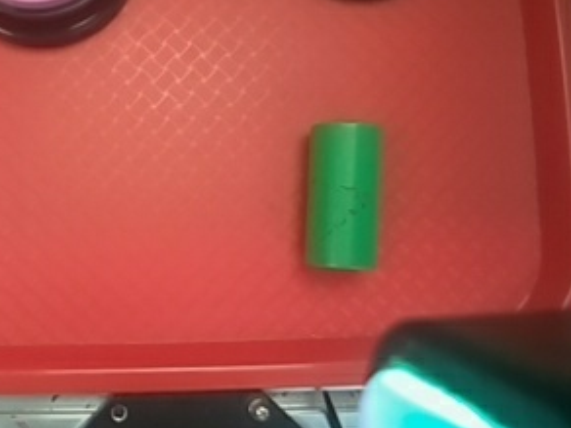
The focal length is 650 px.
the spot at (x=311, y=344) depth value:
29.1 centimeters
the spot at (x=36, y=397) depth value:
26.4 centimeters
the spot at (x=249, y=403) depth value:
27.5 centimeters
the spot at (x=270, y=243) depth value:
29.1 centimeters
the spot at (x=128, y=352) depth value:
27.2 centimeters
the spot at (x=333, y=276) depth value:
29.7 centimeters
